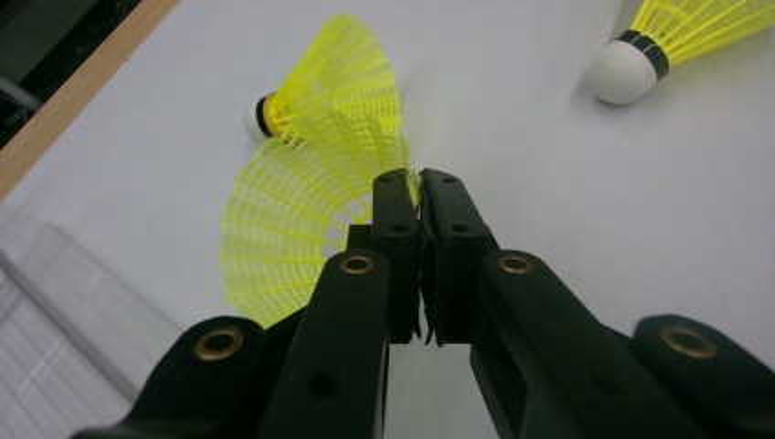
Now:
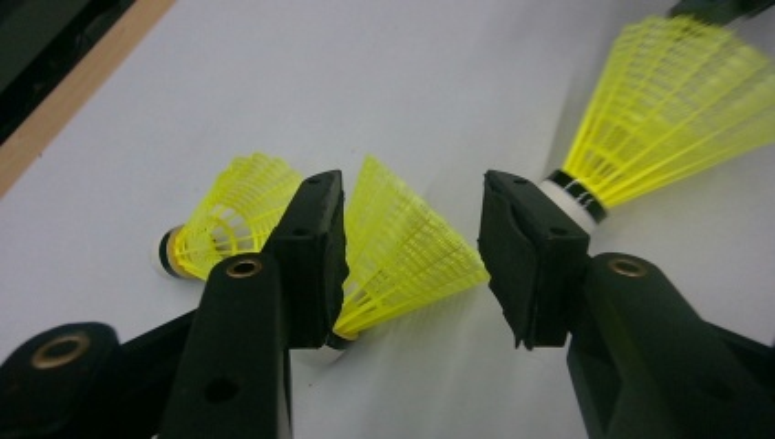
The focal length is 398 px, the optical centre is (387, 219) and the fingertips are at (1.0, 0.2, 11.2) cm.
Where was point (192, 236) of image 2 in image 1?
[284, 104]
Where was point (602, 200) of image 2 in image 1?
[666, 53]
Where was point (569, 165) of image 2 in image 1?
[637, 23]
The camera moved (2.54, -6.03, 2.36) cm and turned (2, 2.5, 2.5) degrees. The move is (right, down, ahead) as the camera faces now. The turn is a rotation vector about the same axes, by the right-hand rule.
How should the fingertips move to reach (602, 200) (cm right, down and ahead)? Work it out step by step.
In image 1: (666, 53)
Lens distortion: small
Without the rotation = (666, 53) rotated by (-2, -2.5, -2.5) degrees = (630, 62)
Disparity in y = 62 - 200 = -138 px
Pixels from centre = 62 - 219 = -157 px
Depth = (focal length · move down - pixels from centre · move ahead) / disparity = (398 · (-6.03) - (-157) · 2.36) / (-138) = (-2399.94 - (-370.52)) / (-138) = -2029.42 / (-138) = 14.7 cm
Right of the camera = (x - centre x) · depth / focal length = (602 - 387) · 14.7 / 398 = 7.9 cm
Down from the camera = (y - centre y) · depth / focal length = (200 - 219) · 14.7 / 398 = -0.7 cm
Offset = (right, down, depth) - fingertips = (7.9, -0.7, 14.7) - (1.0, 0.2, 11.2) = (6.9, -0.9, 3.5) cm
Is that point where the fingertips would close? no
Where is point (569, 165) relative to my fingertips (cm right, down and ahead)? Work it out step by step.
In image 1: (637, 23)
Lens distortion: small
Without the rotation = (637, 23) rotated by (-2, -2.5, -2.5) degrees = (602, 35)
Disparity in y = 35 - 165 = -130 px
Pixels from centre = 35 - 219 = -184 px
Depth = (focal length · move down - pixels from centre · move ahead) / disparity = (398 · (-6.03) - (-184) · 2.36) / (-130) = (-2399.94 - (-434.24)) / (-130) = -1965.7 / (-130) = 15.1 cm
Right of the camera = (x - centre x) · depth / focal length = (569 - 387) · 15.1 / 398 = 6.9 cm
Down from the camera = (y - centre y) · depth / focal length = (165 - 219) · 15.1 / 398 = -2.0 cm
Offset = (right, down, depth) - fingertips = (6.9, -2.0, 15.1) - (1.0, 0.2, 11.2) = (5.9, -2.2, 3.9) cm
Is that point where the fingertips would close? no
